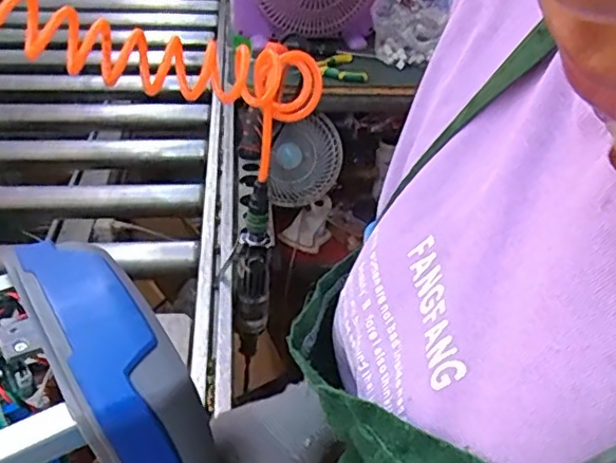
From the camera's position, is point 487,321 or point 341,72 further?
point 341,72

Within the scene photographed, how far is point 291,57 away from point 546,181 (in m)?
0.454

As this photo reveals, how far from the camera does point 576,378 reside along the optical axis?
174 millimetres

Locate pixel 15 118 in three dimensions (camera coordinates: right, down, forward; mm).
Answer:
(-536, -206, 1134)

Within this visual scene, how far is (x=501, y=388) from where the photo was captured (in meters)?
0.198

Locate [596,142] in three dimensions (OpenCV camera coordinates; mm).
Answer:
(90, -28, 197)

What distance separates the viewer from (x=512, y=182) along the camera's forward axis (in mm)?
224

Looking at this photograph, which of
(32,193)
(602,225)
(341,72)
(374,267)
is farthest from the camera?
(341,72)

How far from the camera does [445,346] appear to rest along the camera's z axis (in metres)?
0.225

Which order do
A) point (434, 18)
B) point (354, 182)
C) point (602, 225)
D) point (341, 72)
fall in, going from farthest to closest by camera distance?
1. point (354, 182)
2. point (434, 18)
3. point (341, 72)
4. point (602, 225)

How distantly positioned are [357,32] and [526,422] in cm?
126.8

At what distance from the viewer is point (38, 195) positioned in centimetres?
89.5

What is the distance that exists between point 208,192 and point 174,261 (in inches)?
5.08

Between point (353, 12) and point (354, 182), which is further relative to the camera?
point (354, 182)

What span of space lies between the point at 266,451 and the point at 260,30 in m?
1.080

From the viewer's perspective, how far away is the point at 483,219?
9.01 inches

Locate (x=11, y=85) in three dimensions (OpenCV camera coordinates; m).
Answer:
(-0.595, -0.293, 1.242)

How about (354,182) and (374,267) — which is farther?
(354,182)

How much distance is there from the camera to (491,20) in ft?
0.922

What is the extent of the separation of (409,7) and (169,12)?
631 millimetres

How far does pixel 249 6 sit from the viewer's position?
1.296m

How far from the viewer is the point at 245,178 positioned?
1003mm

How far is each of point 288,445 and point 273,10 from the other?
1.020 m
